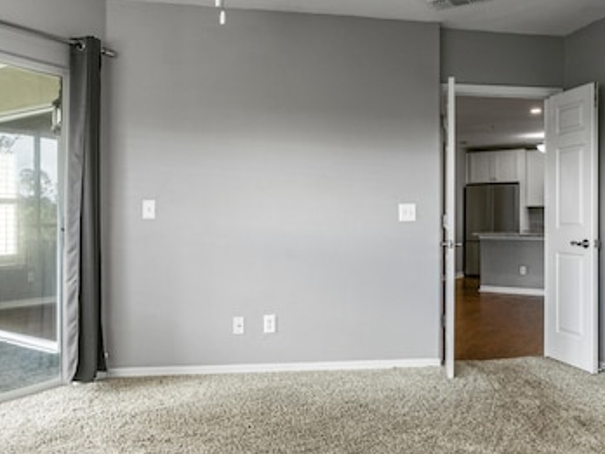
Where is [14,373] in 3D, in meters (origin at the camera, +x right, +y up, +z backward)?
(-1.78, -0.90, -3.47)

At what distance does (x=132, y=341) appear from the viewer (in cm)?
383

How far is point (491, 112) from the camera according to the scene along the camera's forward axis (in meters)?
7.40

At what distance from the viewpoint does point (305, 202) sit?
4.06 m

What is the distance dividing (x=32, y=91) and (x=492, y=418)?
10.9ft

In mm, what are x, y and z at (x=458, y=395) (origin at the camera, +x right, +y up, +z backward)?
(940, -1020, -3601)

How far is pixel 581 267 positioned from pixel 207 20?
322 cm

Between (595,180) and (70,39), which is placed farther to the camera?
(595,180)

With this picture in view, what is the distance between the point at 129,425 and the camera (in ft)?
9.84

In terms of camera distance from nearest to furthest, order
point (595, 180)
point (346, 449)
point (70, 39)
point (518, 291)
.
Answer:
point (346, 449) < point (70, 39) < point (595, 180) < point (518, 291)

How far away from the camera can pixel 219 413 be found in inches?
126

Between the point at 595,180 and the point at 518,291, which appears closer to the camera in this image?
the point at 595,180

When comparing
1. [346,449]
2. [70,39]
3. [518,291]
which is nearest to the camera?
[346,449]

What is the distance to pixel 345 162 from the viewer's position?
162 inches

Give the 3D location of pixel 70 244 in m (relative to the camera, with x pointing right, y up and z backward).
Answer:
(-1.48, -0.11, -3.53)

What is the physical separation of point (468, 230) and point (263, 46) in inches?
281

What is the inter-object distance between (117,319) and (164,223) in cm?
71

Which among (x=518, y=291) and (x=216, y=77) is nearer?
(x=216, y=77)

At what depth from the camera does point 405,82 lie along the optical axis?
4.19m

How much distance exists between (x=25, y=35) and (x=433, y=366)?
11.5 ft

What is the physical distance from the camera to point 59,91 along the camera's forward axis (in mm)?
3562

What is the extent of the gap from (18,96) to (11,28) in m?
0.42

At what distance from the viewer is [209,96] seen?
3870 mm
